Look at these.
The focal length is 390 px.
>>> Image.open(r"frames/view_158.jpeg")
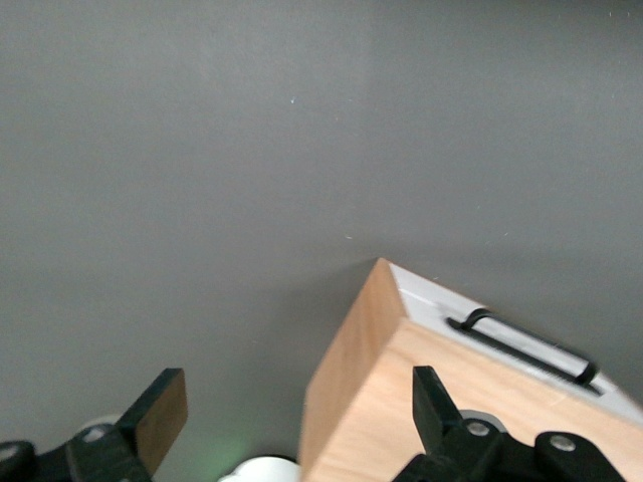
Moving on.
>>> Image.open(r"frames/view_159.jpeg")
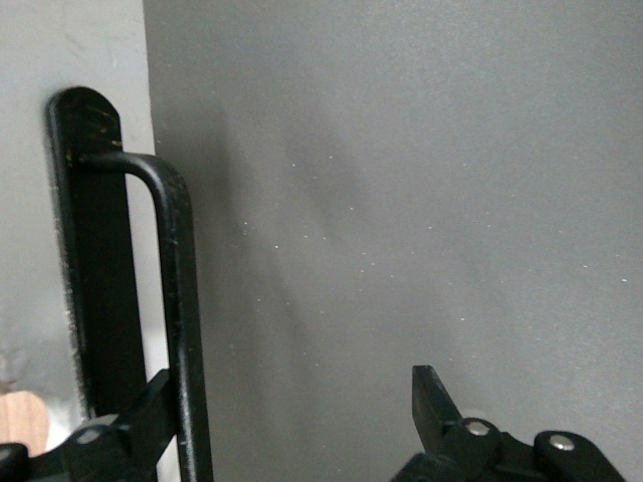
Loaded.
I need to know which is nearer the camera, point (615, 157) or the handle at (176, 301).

handle at (176, 301)

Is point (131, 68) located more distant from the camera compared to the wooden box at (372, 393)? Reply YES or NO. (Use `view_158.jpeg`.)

YES

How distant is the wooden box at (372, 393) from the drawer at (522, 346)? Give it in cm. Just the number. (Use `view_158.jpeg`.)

18.7

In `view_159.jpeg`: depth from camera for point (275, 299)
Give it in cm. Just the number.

29.3

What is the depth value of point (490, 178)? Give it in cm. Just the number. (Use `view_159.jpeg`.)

24.8

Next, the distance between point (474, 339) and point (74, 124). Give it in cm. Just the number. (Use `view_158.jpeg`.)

59.8

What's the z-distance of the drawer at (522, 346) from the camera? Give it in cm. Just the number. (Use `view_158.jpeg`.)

44.4

